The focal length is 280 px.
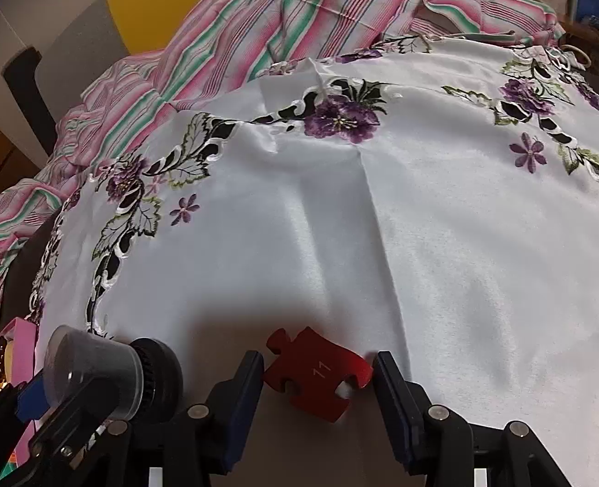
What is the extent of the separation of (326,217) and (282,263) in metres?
0.037

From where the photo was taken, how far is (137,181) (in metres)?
0.248

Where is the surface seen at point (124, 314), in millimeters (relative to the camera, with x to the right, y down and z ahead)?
(-126, 46, 169)

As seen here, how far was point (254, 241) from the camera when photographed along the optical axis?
0.554 ft

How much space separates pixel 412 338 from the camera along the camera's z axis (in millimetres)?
117

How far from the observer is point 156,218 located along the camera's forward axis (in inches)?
8.20

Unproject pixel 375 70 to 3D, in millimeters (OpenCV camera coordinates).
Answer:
(75, -186, 252)

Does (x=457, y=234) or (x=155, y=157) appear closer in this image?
(x=457, y=234)

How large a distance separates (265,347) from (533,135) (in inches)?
8.95

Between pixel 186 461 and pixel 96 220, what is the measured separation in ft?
0.929

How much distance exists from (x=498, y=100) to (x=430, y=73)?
7.5cm

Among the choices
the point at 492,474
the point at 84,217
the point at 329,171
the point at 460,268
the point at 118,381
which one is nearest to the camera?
the point at 492,474

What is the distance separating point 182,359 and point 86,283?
5.73 inches

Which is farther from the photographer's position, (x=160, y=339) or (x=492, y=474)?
(x=160, y=339)

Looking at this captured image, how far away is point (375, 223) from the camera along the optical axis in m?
0.148

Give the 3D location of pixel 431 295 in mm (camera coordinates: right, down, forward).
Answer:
(63, 24, 124)

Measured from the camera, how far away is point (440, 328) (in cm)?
11.5

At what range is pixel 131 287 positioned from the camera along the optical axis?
180mm

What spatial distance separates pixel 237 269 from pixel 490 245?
144mm

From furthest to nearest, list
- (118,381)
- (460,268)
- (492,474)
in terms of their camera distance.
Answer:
(460,268), (118,381), (492,474)

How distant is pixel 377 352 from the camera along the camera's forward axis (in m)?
0.118

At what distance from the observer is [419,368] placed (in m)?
0.109

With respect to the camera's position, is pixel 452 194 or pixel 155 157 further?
pixel 155 157
